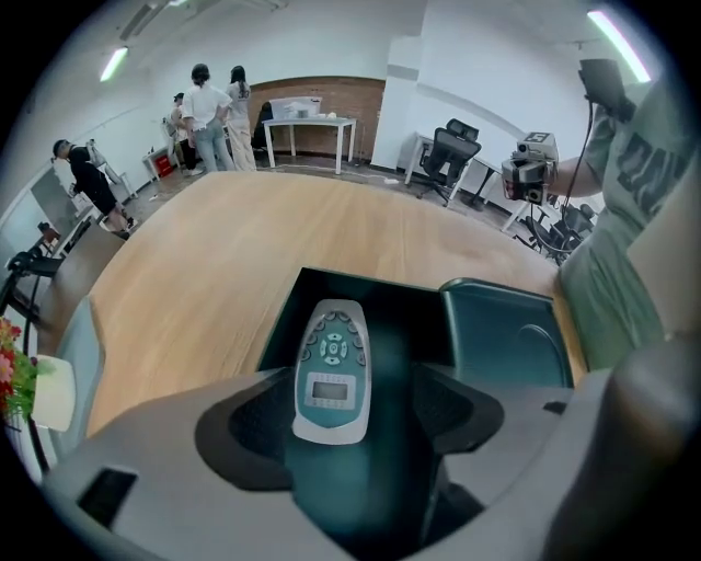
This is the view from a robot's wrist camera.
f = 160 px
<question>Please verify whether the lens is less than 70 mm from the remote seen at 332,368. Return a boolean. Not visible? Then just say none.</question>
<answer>False.</answer>
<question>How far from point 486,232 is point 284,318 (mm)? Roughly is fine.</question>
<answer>421 mm.</answer>
